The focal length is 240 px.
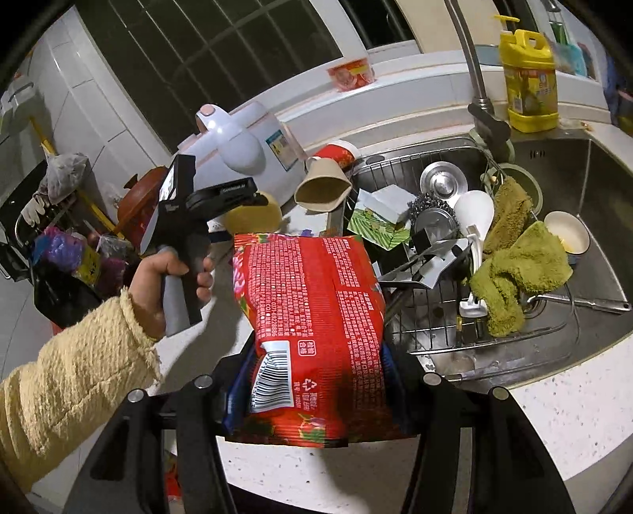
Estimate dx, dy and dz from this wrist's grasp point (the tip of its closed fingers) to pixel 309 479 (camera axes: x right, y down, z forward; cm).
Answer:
(-0.9, 13.1, 1.6)

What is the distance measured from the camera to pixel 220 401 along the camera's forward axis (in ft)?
0.216

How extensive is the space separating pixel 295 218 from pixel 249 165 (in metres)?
0.116

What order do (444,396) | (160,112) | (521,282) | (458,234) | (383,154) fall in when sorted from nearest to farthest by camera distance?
(444,396) → (521,282) → (458,234) → (383,154) → (160,112)

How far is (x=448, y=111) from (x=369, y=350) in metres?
0.517

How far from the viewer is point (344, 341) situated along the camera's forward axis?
0.097 meters

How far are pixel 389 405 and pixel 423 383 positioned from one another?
0.017 metres

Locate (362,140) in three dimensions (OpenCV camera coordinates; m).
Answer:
(0.091, -0.283, 0.452)

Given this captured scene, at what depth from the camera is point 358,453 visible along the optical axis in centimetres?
14.8

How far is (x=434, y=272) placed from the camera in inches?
8.60

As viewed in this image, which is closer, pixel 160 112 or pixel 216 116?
pixel 216 116

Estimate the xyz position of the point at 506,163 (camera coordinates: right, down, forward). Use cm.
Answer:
(33.2, -19.5, 30.1)

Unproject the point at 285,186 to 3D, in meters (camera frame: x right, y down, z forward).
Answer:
(-0.055, -0.143, 0.379)

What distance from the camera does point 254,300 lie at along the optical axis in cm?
10.7

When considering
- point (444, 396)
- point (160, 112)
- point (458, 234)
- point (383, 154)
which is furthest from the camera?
point (160, 112)

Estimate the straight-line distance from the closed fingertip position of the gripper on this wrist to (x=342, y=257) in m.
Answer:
0.047

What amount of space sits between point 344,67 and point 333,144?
17.6 centimetres

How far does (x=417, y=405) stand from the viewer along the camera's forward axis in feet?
0.216

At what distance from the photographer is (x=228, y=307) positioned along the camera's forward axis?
0.327 metres

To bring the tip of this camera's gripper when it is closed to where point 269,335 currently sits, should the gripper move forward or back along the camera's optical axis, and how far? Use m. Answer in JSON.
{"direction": "back", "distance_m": 0.034}

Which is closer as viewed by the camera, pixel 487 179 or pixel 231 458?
pixel 231 458

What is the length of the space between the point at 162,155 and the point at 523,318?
95.2cm

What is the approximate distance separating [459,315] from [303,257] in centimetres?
21.3

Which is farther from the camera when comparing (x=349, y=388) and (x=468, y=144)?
(x=468, y=144)

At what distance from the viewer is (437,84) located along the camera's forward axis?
1.087 ft

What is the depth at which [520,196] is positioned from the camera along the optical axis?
0.672 ft

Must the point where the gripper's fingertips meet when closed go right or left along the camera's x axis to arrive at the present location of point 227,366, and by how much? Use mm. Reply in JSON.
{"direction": "left", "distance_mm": 35}
